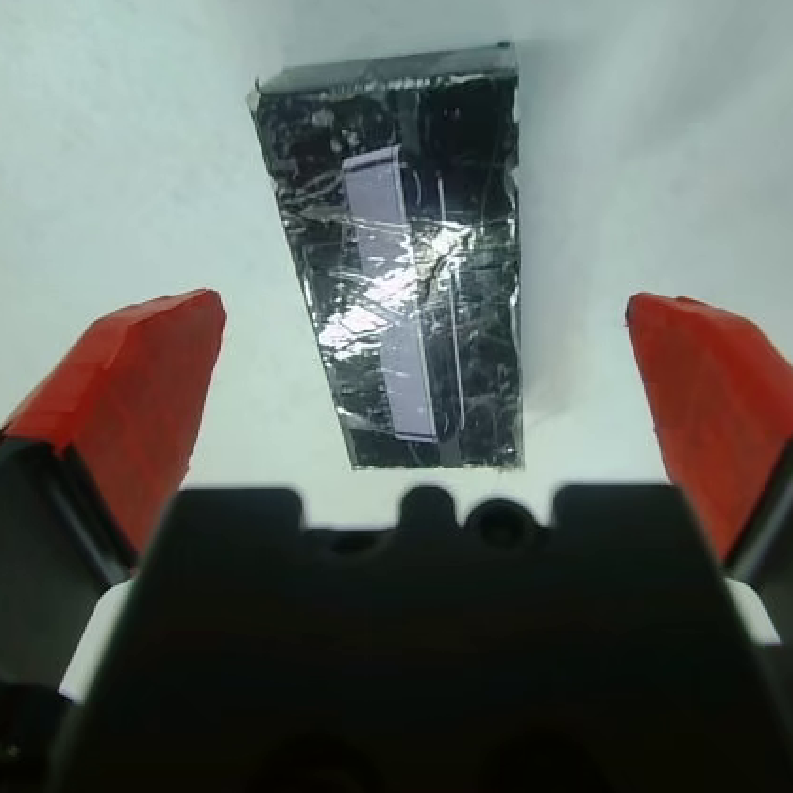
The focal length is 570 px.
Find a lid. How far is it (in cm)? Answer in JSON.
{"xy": [404, 303], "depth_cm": 15.4}
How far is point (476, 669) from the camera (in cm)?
4.4
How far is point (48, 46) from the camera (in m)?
0.148
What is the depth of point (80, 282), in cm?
19.2
